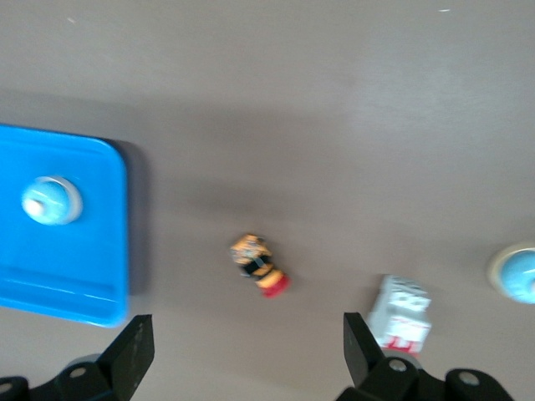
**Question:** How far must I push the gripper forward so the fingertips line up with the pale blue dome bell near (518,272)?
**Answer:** 0.172m

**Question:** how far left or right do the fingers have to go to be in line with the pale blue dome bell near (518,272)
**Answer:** right by 0.278m

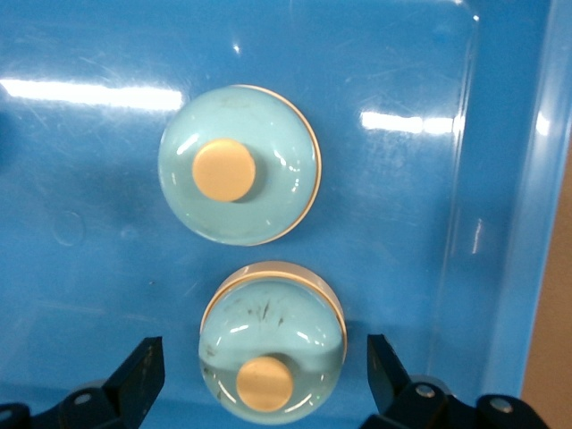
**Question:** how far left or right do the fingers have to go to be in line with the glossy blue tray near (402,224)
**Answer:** right by 0.060m

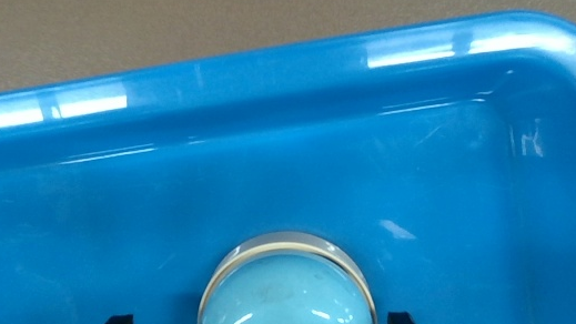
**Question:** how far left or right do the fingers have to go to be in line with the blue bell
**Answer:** right by 0.011m

